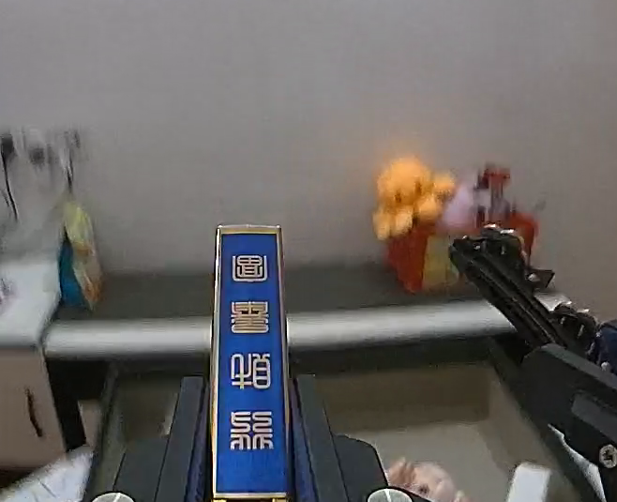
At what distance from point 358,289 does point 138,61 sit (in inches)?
28.58

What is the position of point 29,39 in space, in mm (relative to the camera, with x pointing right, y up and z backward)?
(-635, 493, -1161)

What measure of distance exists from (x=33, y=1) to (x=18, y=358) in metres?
0.80

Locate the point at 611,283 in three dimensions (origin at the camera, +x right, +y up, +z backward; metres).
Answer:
(0.972, -0.104, -1.661)

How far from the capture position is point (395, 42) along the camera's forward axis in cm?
130.3

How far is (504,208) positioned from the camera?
1378mm

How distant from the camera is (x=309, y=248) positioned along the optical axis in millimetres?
1455

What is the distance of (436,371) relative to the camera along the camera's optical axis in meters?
0.42

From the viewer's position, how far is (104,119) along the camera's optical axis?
1.26 m

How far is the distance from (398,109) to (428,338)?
55.8cm

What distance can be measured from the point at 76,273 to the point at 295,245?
54.1 centimetres

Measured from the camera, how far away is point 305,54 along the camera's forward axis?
1.28m

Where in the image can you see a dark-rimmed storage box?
[528, 426]

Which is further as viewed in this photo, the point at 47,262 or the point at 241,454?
the point at 47,262

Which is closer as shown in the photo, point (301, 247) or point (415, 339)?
point (415, 339)

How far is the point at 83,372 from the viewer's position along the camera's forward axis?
1.08 m

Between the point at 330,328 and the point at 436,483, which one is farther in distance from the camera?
the point at 330,328

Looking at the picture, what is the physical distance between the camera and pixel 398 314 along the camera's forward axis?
1220 millimetres
